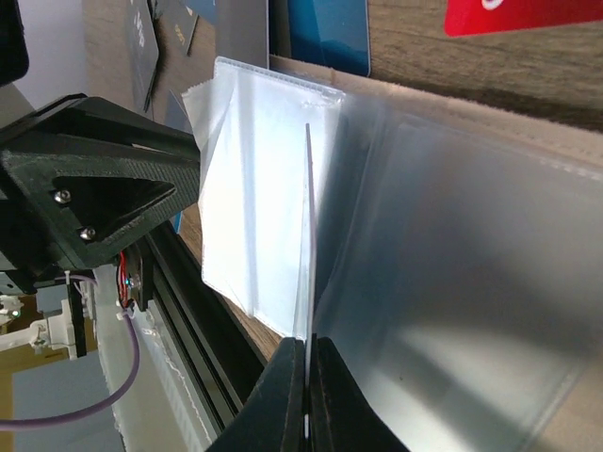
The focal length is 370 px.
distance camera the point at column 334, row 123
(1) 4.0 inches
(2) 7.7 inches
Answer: 1
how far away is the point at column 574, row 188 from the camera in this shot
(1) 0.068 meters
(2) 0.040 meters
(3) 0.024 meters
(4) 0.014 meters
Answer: 1
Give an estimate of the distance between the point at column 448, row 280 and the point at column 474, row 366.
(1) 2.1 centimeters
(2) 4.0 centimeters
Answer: 1
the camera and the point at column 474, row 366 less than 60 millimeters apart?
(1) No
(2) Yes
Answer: 1
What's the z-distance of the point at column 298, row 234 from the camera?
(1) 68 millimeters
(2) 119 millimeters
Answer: 2
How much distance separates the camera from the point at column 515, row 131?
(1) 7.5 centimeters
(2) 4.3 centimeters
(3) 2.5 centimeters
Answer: 1
